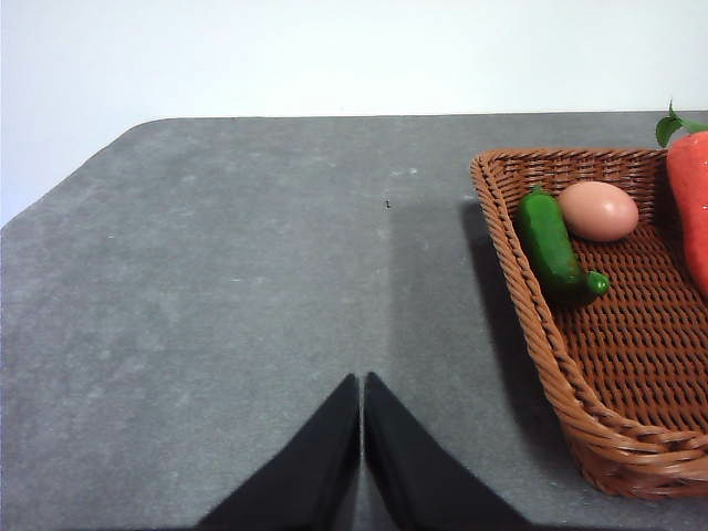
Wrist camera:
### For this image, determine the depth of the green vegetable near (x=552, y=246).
0.338 metres

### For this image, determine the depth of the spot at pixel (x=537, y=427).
0.257 metres

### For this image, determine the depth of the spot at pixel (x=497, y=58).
0.672 metres

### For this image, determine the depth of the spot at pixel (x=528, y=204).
0.381 metres

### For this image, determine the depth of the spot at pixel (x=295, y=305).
0.347 metres

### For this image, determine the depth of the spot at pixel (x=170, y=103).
0.701 metres

